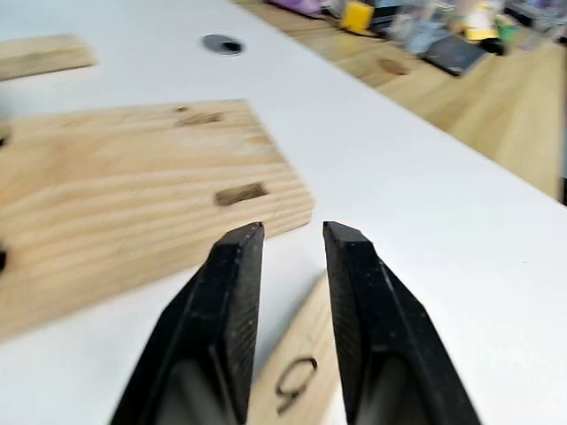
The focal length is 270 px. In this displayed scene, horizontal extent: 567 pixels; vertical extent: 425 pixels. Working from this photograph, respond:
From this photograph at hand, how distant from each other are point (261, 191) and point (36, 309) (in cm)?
13.8

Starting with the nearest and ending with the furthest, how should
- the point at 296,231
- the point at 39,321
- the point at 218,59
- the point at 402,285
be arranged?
1. the point at 402,285
2. the point at 39,321
3. the point at 296,231
4. the point at 218,59

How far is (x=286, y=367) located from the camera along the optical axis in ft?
0.461

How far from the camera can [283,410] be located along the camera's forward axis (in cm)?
12.9

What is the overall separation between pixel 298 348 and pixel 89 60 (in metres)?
0.363

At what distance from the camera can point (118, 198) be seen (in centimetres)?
16.3

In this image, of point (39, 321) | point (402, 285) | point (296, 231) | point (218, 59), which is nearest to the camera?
point (402, 285)

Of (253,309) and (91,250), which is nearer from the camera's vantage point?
(253,309)

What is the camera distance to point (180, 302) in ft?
0.210

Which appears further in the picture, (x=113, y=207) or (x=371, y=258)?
(x=113, y=207)

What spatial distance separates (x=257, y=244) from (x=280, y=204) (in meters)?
0.109

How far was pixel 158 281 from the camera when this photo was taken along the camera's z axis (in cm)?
16.2

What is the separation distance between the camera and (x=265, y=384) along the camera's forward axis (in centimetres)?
13.2

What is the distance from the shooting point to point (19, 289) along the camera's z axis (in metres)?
0.125

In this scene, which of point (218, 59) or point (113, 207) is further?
point (218, 59)

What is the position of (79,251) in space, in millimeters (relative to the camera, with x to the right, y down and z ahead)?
(-109, 15, 141)

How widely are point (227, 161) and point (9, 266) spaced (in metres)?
0.134

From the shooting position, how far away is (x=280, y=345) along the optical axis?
0.147 metres

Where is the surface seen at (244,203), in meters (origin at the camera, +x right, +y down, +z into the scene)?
(-0.030, -0.014, 0.186)

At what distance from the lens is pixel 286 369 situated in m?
0.140

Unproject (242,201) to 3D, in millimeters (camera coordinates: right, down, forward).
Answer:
(-32, -15, 186)

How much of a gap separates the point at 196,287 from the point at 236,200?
0.125m
